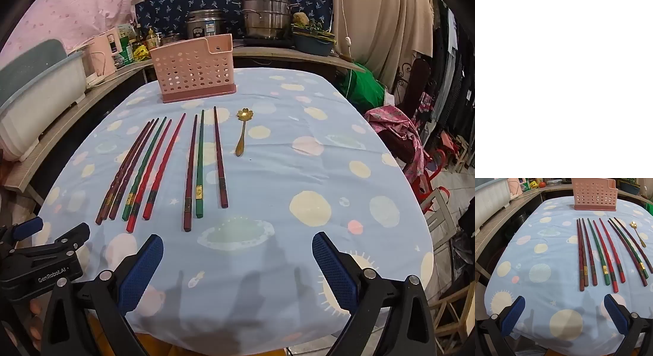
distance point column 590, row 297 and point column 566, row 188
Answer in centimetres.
approx. 81.9 cm
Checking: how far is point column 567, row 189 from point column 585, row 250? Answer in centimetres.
approx. 73.5 cm
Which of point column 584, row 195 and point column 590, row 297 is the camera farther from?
point column 584, row 195
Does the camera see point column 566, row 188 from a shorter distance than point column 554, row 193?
yes
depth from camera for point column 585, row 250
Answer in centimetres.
approx. 21.4 cm
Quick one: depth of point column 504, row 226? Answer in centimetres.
approx. 60.7 cm
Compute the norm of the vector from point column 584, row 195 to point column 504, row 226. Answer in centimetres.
approx. 63.5 cm
